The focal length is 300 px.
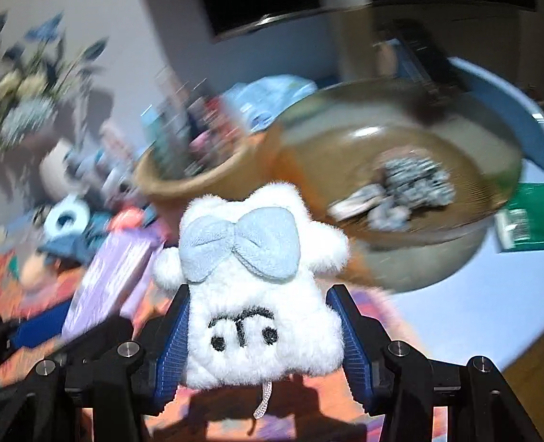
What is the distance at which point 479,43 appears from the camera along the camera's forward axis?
1.943 feet

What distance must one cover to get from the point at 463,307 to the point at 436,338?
1.44 inches

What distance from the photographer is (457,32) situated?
55.9 cm

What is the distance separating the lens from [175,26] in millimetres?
426

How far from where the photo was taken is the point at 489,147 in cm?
26.1

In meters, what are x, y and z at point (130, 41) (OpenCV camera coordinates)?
(-0.254, -0.324, 0.417)

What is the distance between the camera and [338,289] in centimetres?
11.0

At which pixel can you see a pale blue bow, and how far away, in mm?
(270, 243), 106 mm

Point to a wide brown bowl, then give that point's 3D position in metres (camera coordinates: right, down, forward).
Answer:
(448, 231), at (0.114, 0.007, 0.167)

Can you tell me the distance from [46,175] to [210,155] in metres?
0.397

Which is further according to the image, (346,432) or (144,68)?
(144,68)

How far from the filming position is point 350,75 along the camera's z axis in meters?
0.416

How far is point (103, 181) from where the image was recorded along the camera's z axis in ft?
1.102

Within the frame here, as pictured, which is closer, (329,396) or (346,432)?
(346,432)

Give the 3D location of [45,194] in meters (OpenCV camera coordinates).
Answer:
(-0.529, -0.059, 0.540)

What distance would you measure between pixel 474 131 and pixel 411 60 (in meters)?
0.139

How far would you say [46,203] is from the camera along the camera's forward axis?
1.754 ft

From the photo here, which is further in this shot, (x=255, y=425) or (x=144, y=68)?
(x=144, y=68)

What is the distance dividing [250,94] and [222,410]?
0.404 meters
